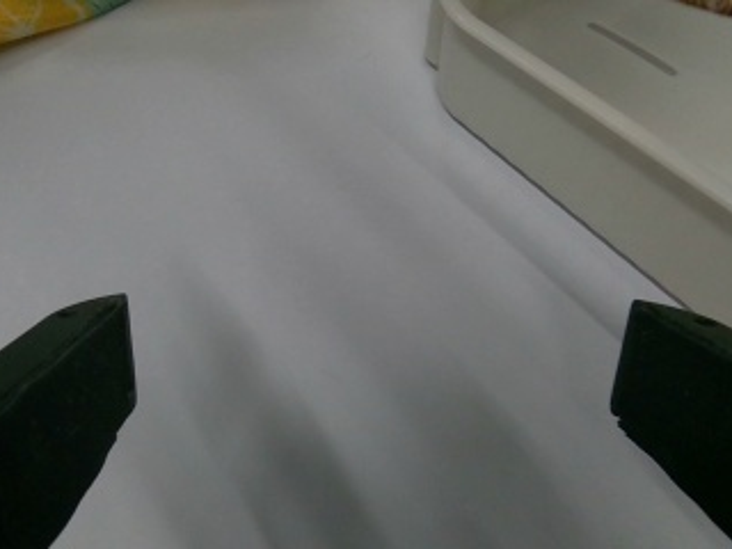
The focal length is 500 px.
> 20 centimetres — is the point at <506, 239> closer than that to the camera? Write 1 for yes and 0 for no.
1
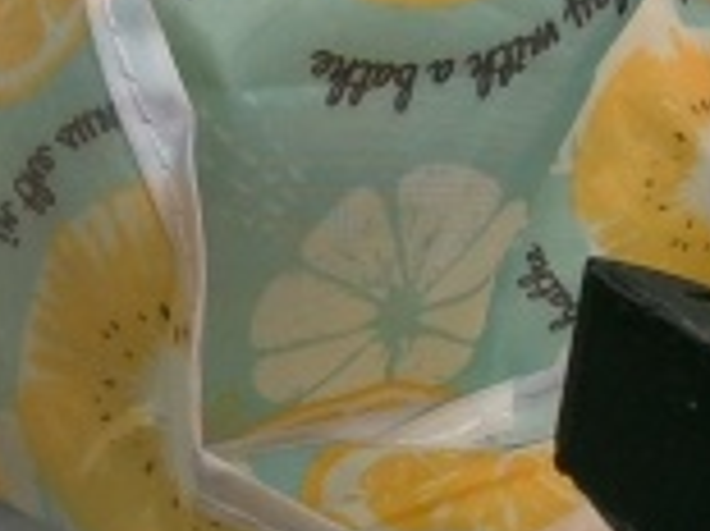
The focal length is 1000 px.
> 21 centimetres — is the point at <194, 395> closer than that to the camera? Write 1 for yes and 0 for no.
1
